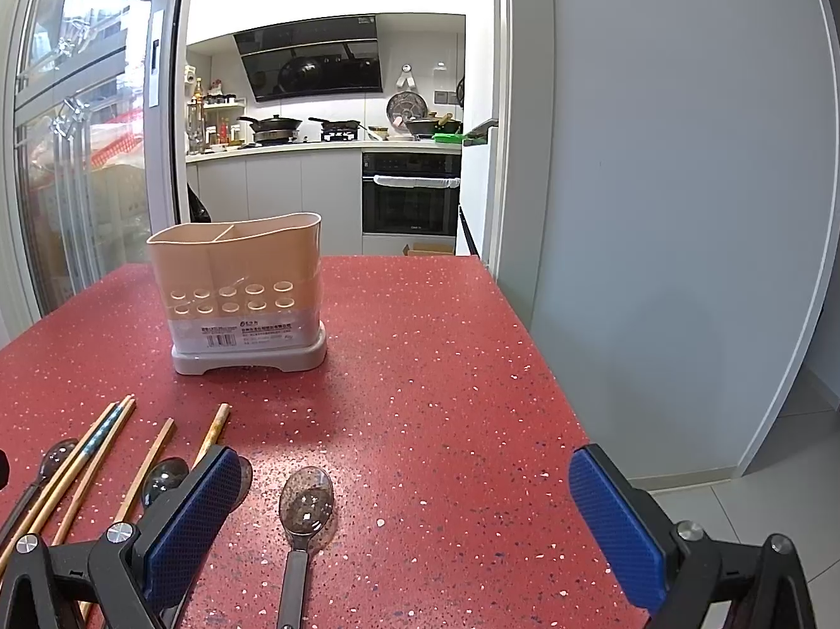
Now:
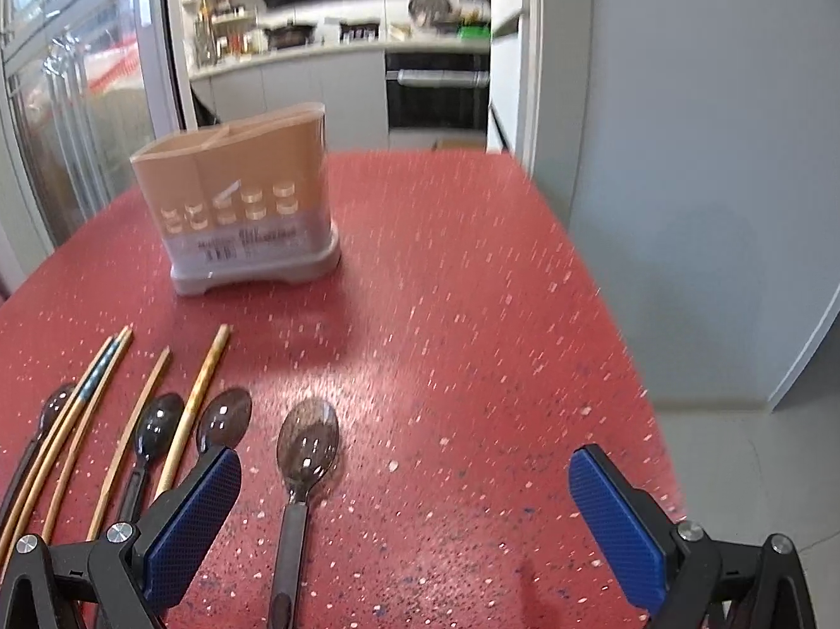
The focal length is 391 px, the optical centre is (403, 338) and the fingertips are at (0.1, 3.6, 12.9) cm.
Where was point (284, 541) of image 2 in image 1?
[286, 583]
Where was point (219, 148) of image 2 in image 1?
[229, 242]
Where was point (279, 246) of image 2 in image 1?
[275, 337]
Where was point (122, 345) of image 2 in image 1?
[125, 411]
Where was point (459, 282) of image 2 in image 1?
[432, 375]
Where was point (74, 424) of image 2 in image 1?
[77, 475]
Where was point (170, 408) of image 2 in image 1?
[175, 472]
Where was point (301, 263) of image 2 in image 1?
[294, 353]
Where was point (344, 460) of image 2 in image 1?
[337, 518]
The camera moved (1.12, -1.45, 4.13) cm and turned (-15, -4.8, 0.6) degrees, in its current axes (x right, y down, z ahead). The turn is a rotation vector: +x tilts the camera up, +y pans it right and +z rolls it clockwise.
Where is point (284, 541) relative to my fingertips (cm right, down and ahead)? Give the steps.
Same point in image 1: (286, 583)
Lens distortion: too large to triangulate
Depth by eye ≈ 15.4 cm
Right of the camera ≈ -5.4 cm
Down from the camera ≈ 9.2 cm
From the fingertips = (right, down, depth) − fingertips = (-5.4, 9.2, 15.4) − (0.1, 3.6, 12.9) = (-5.5, 5.6, 2.5) cm
Would closing now pinch that exact spot? no
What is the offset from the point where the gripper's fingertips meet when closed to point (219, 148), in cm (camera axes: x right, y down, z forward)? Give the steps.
Same point in image 1: (229, 242)
Lens distortion: too large to triangulate
Depth by eye ≈ 22.5 cm
Right of the camera ≈ -12.8 cm
Down from the camera ≈ -13.2 cm
From the fingertips = (right, down, depth) − fingertips = (-12.8, -13.2, 22.5) − (0.1, 3.6, 12.9) = (-12.9, -16.8, 9.6) cm
Would closing now pinch that exact spot? no
